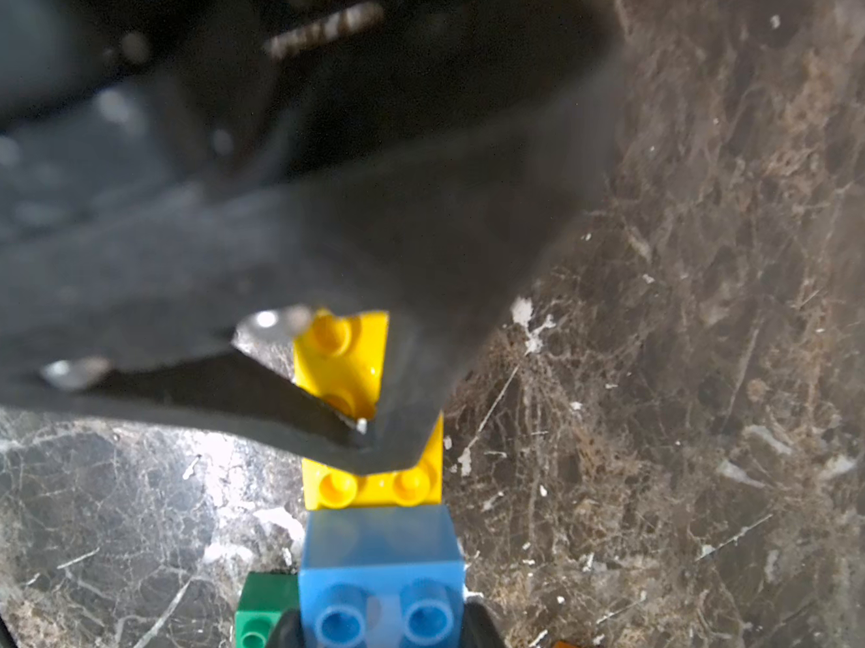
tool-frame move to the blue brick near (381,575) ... 0.1 centimeters to the left, 1.8 centimeters up, 0.1 centimeters back
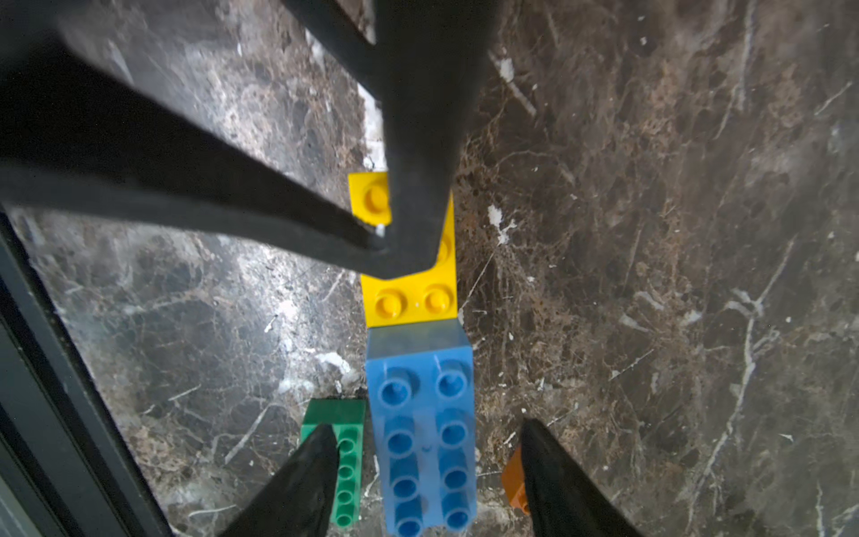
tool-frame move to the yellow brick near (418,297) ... 0.4 centimeters to the left, 3.5 centimeters up, 2.4 centimeters forward
